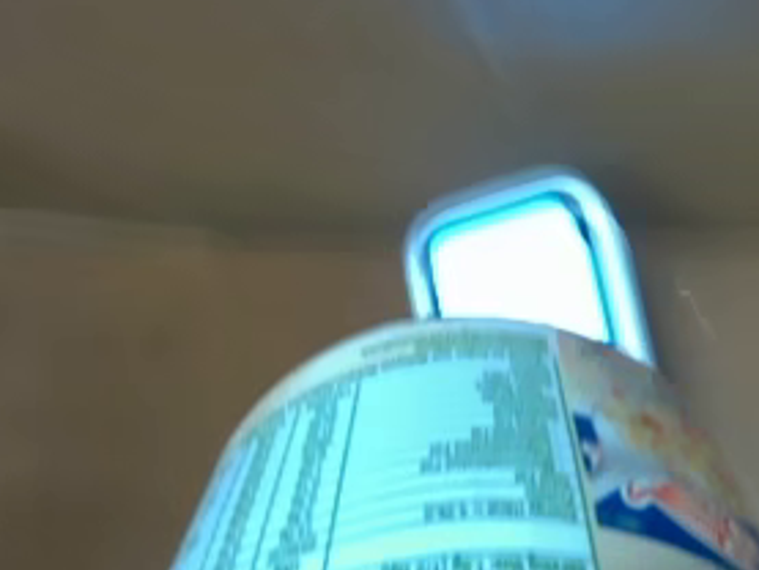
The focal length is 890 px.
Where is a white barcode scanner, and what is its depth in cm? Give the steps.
Pixel: (516, 269)
Edge pixels: (411, 228), (635, 271)
Size in pixels = √((635 - 411)² + (271 - 228)²) = 228 px
Real size ≈ 9.7 cm
Distance = focal length · real size / size in pixels = 890 · 9.7 / 228 = 37.9 cm
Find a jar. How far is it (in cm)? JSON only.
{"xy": [458, 541], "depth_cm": 7.2}
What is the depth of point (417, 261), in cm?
37.4
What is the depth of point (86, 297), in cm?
58.8
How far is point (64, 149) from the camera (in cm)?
54.7
